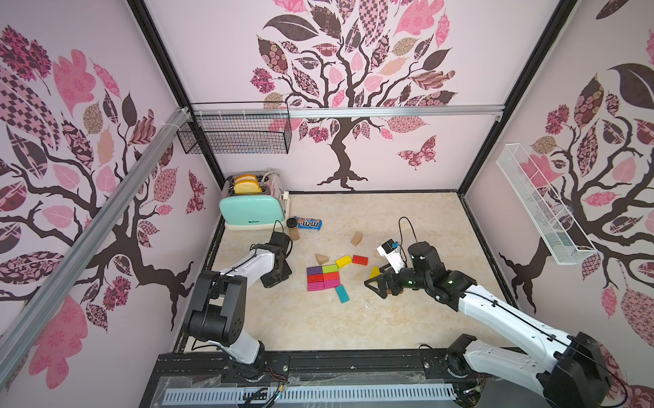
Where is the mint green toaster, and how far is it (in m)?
(252, 199), 0.970 m
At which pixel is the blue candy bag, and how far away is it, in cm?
(305, 223), 110.0 cm
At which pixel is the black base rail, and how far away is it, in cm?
(454, 367), 66.9 cm
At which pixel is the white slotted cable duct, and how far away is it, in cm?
(444, 390), 71.6 cm
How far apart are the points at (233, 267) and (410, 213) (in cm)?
85.0
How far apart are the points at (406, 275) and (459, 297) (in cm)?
15.3
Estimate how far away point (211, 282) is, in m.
0.48
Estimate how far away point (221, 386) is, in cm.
72.7
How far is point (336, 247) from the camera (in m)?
1.04
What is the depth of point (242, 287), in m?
0.48
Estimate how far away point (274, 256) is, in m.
0.67
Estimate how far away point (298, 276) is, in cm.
95.6
